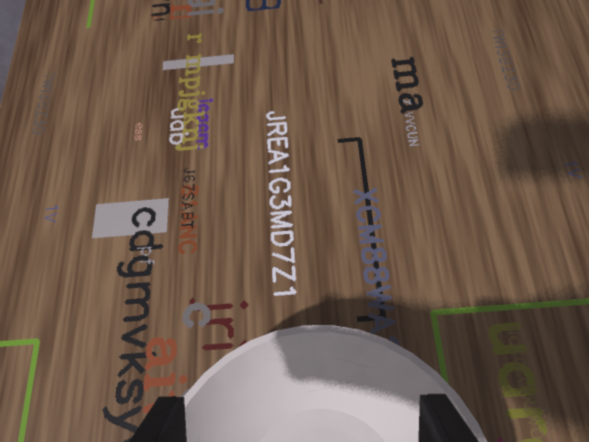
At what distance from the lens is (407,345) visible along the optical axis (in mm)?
239

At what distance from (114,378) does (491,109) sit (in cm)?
25.6

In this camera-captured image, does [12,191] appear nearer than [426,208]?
No

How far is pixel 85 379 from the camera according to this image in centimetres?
24.4

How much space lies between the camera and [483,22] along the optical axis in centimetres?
31.9

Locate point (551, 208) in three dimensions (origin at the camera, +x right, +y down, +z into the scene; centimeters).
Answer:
(13.8, -0.7, 26.2)

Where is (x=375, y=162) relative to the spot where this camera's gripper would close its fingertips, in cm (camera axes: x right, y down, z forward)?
(4.5, -9.5, 13.8)

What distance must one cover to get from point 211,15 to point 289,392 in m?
0.257

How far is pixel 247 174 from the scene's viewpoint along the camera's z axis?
0.937ft

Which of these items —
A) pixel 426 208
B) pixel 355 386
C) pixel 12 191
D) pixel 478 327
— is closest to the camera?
pixel 355 386

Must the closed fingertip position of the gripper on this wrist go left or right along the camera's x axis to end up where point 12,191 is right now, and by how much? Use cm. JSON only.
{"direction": "left", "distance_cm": 17.1}

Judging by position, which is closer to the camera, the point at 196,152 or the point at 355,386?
the point at 355,386

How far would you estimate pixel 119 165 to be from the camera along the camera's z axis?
295 millimetres

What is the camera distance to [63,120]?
1.026 ft

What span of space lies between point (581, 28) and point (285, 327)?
264mm

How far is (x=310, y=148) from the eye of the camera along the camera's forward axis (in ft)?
0.950

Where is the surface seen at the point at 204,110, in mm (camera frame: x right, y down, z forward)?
(-56, -70, 307)

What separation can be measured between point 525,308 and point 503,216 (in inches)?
1.96

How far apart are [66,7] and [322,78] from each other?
0.653ft

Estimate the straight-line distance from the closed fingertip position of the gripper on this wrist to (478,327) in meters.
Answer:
0.130

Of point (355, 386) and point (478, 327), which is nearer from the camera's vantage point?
point (355, 386)

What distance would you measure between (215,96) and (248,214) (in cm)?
8.7

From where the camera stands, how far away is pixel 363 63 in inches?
12.33

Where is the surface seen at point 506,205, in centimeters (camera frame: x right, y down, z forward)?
(11.5, -0.8, 26.5)

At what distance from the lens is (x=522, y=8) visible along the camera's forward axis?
1.056ft

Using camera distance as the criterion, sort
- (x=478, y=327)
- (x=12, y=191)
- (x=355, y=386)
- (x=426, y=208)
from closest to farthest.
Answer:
(x=355, y=386), (x=478, y=327), (x=426, y=208), (x=12, y=191)
